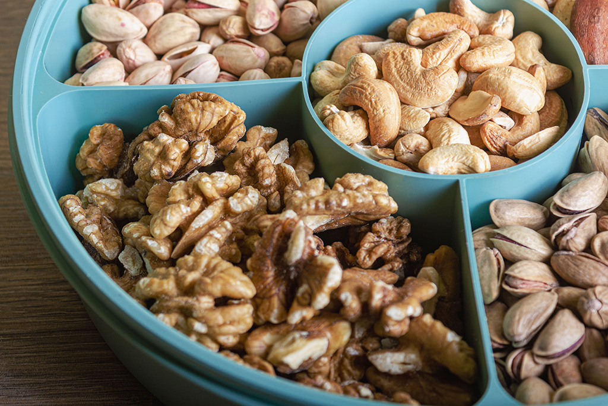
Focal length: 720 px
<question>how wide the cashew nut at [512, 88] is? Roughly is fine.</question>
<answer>14 mm</answer>
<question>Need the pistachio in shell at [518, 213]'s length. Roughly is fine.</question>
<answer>19 mm</answer>
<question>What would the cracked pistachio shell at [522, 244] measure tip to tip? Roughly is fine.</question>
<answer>20 mm</answer>
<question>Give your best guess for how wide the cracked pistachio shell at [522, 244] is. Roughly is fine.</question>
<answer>11 mm</answer>
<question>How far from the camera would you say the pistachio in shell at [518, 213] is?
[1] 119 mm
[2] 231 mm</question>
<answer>[2] 231 mm</answer>
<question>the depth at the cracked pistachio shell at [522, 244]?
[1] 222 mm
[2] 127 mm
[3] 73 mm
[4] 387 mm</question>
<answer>[1] 222 mm</answer>
